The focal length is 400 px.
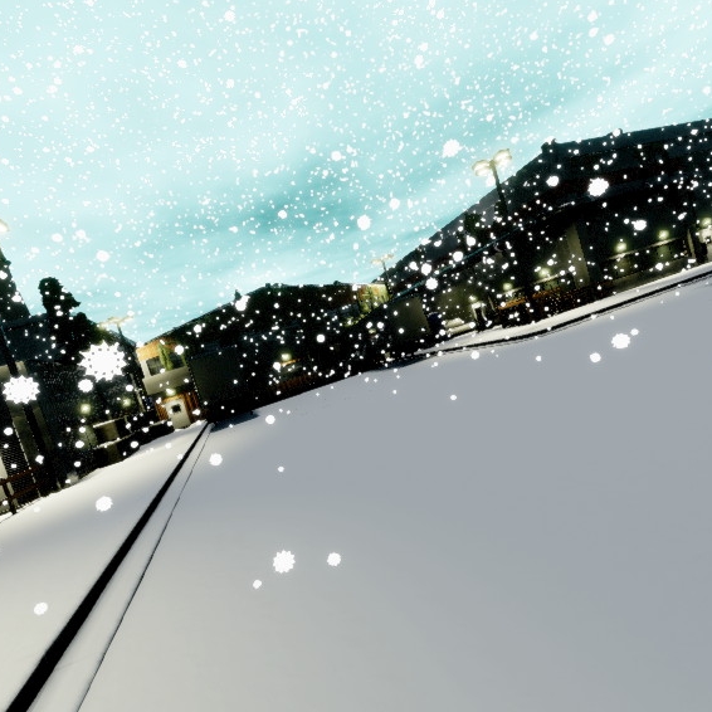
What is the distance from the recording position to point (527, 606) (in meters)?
2.59

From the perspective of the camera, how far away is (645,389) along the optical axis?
247 inches

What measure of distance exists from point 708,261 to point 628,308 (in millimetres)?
21112

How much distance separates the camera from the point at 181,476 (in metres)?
11.2

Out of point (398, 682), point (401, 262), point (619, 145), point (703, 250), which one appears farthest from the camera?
point (401, 262)

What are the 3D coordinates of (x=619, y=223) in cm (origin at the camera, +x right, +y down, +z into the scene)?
(1913, -957, 2907)

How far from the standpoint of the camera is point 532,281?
3269 cm

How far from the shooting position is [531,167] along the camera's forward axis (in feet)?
96.7

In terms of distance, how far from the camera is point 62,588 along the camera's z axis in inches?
194

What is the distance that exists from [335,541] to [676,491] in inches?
129

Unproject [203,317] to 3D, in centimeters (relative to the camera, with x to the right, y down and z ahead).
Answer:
(-1373, -338, 3676)

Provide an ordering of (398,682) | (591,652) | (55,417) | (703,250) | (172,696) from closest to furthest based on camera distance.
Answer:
(591,652) → (398,682) → (172,696) → (55,417) → (703,250)

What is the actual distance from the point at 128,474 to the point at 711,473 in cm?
1485

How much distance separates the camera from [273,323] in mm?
38470

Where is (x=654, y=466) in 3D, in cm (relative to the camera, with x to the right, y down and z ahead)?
(295, 109, 386)

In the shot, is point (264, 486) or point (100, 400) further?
point (100, 400)

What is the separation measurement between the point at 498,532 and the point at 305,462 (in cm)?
560

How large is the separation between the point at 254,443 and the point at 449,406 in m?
7.03

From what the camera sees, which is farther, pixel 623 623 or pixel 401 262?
pixel 401 262

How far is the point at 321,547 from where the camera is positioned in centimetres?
436

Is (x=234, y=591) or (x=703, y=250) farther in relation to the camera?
(x=703, y=250)

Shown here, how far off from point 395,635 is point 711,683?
67.4 inches

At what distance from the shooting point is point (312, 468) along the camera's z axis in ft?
25.8
